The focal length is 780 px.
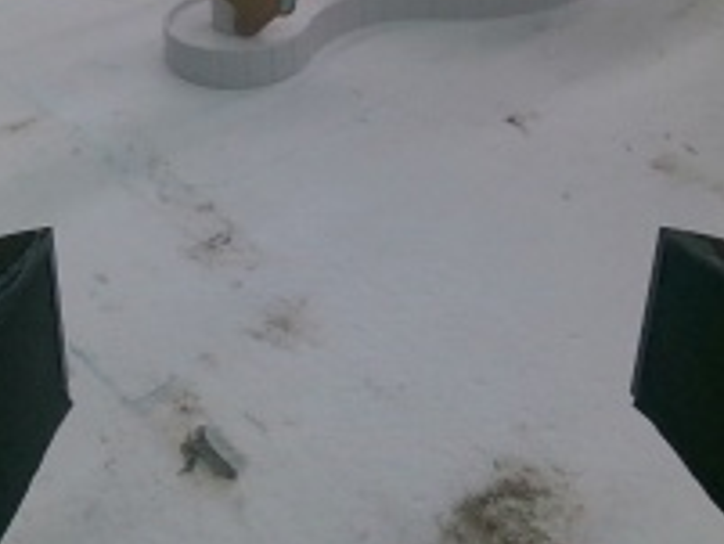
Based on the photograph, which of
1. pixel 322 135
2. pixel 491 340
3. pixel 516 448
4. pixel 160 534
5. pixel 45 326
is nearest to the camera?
pixel 45 326

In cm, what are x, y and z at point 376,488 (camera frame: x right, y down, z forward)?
(0.2, 4.6, 16.8)

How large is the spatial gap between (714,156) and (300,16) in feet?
0.519

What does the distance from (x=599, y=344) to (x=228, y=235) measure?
105mm

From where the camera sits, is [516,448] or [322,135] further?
[322,135]

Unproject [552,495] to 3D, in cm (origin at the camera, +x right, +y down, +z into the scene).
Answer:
(3.9, 4.7, 17.0)

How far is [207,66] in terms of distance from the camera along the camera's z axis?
0.938 feet

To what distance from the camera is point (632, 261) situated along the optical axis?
22.9 centimetres

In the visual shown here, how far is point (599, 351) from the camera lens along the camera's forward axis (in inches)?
7.96

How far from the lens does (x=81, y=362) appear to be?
187 millimetres

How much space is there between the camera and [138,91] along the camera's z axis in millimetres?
285

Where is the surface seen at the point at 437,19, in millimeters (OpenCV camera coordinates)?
(31, -108, 339)

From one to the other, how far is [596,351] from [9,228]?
0.168 m

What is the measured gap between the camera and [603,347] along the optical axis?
20.3 cm

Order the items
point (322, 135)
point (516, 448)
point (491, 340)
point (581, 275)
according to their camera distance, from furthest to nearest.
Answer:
point (322, 135) → point (581, 275) → point (491, 340) → point (516, 448)

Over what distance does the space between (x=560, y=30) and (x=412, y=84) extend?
81 mm

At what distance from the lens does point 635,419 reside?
7.35 inches

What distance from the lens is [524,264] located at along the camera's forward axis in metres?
0.225

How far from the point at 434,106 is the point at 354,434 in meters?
0.148

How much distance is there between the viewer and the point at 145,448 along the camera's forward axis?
0.558 ft

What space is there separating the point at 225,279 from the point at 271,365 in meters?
0.034

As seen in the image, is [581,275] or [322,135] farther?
[322,135]

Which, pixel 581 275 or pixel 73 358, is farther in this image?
pixel 581 275
